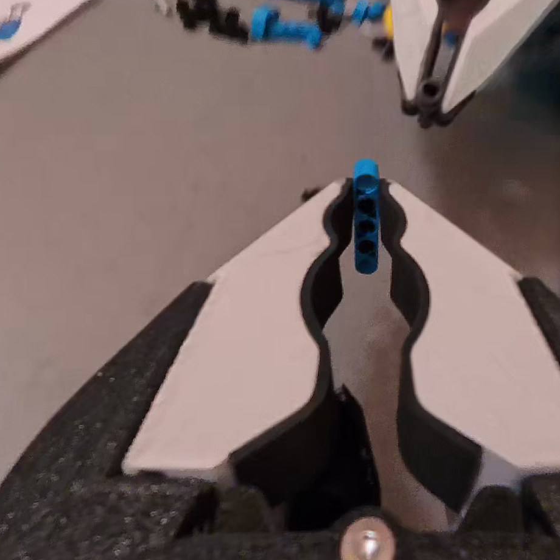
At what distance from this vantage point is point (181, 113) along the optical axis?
0.255m

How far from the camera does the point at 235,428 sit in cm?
7.3

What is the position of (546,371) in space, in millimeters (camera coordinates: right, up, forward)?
(42, -14, 72)

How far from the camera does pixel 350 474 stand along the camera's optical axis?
0.580 ft

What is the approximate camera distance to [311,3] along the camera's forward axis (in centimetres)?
33.6

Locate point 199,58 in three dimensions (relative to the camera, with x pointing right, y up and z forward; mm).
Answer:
(-44, 128, 281)

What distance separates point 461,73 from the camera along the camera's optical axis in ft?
0.428

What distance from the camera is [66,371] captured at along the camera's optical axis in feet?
0.602

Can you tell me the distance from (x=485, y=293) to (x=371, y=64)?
270 mm

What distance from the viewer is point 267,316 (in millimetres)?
89

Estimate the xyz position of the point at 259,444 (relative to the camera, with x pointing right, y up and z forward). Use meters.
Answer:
(-0.002, -0.021, 0.070)

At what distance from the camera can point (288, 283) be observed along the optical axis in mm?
96

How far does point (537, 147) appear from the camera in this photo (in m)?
0.298
